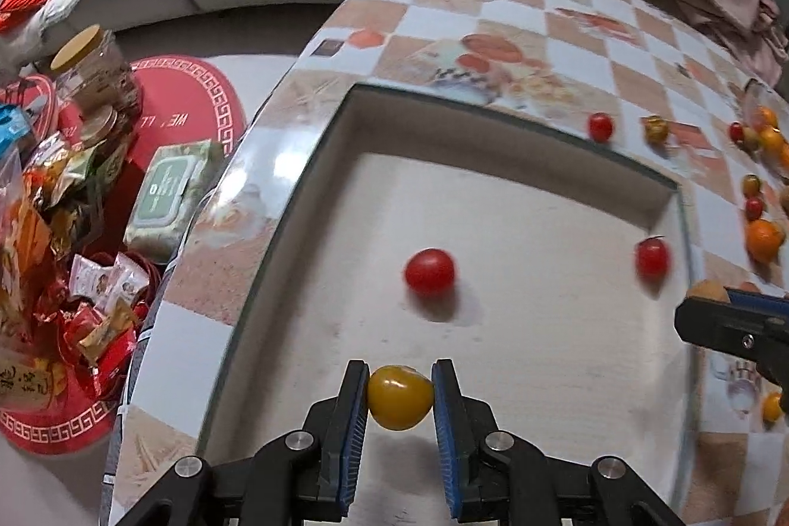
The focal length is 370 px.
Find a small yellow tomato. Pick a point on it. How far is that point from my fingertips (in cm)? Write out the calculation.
Where the fingertips would meet: at (400, 372), depth ≈ 13.1 cm
Small yellow tomato: at (398, 391), depth ≈ 10.9 cm
Ahead = object depth − fingertip depth = 10.9 − 13.1 = -2.2 cm
Right of the fingertips ≈ 0.0 cm
Down from the fingertips ≈ 0.1 cm
Distance = √(ahead² + right² + down²) = √((-2.2)² + 0.0² + 0.1²) = 2.2 cm
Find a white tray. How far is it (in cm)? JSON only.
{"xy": [550, 330], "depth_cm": 17.1}
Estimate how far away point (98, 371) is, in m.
0.297
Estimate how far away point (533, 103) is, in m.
0.234
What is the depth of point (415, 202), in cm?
19.6
